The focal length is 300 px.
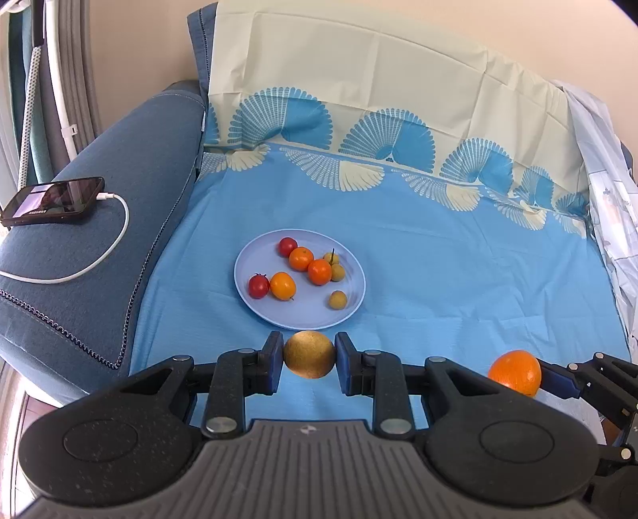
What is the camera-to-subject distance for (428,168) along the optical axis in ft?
2.449

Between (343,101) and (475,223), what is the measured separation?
435 mm

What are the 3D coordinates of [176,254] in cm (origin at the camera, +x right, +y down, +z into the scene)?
(-20.8, -2.0, 42.1)

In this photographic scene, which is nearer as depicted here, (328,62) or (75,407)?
(75,407)

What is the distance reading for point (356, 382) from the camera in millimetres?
102

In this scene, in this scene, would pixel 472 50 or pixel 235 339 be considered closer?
pixel 235 339

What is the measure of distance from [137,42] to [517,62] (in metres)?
1.142

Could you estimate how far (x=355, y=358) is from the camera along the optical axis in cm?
11.0

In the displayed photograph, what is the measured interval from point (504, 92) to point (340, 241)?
680mm

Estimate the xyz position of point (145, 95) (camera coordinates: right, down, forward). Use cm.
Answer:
(-53.4, -55.3, 72.4)

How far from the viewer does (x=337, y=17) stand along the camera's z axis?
0.504 metres

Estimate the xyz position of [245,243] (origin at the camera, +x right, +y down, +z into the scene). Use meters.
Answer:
(-0.110, -0.040, 0.481)

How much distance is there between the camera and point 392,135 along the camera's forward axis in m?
0.693

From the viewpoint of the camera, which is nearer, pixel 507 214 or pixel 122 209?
pixel 122 209

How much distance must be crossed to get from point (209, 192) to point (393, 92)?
1.644ft

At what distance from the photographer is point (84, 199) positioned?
26.0 centimetres

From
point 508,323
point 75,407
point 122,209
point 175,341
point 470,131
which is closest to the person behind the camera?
point 75,407

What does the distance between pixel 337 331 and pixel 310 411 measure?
0.387 feet

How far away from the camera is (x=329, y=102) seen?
62.8 centimetres

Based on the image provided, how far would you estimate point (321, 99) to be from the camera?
62.3cm

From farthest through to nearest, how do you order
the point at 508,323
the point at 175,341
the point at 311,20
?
1. the point at 311,20
2. the point at 508,323
3. the point at 175,341

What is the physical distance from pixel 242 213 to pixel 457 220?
48.4cm

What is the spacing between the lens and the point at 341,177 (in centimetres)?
66.0
